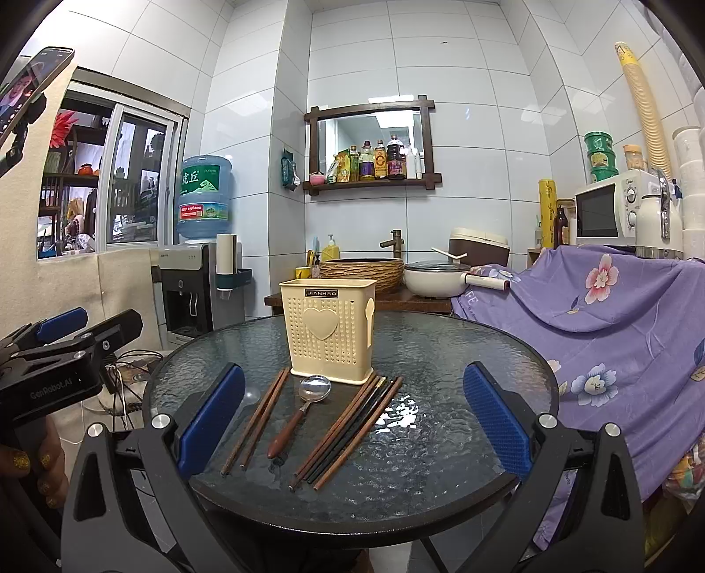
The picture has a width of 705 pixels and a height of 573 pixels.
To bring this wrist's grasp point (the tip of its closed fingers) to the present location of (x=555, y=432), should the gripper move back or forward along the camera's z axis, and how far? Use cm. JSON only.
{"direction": "back", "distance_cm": 7.0}

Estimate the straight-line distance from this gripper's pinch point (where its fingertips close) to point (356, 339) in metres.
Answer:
0.27

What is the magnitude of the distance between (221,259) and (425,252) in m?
1.01

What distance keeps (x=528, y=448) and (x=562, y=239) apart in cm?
125.3

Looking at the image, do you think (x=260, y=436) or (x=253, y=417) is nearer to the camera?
(x=260, y=436)

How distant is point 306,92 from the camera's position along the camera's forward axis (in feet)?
4.71

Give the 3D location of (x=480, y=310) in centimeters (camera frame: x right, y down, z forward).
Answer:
(46.3, 9.5, 90.7)

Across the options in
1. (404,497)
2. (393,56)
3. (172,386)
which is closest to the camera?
(404,497)

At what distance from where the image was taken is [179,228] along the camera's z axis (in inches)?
41.77

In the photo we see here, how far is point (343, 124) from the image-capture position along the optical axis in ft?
4.71

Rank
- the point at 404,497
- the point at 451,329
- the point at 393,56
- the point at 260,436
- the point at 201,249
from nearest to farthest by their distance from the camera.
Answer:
the point at 404,497 → the point at 260,436 → the point at 451,329 → the point at 201,249 → the point at 393,56

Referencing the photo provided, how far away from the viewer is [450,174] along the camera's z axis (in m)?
1.32

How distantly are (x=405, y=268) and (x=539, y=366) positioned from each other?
75.5cm

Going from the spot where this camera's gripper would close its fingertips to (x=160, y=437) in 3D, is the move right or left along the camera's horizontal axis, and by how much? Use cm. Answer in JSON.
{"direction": "left", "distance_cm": 6.1}

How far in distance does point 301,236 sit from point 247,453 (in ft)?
4.49

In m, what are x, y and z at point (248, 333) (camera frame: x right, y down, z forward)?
(-0.270, 0.127, 0.666)

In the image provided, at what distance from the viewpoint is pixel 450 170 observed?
4.330 ft

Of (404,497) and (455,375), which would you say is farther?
(455,375)

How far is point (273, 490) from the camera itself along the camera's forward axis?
18.7 centimetres

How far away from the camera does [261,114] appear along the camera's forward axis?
112.3 centimetres

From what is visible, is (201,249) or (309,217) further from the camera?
(309,217)

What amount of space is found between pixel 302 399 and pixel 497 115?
66.12 inches

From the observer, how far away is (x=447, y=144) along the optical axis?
4.263 ft

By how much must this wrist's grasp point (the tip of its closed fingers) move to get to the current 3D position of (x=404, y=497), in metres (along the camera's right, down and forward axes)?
(0.044, 0.149, 0.050)

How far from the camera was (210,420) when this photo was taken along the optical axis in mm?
82

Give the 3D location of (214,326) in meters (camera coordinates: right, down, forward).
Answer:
(-0.595, 0.180, 1.056)

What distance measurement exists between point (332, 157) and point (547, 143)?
1.31m
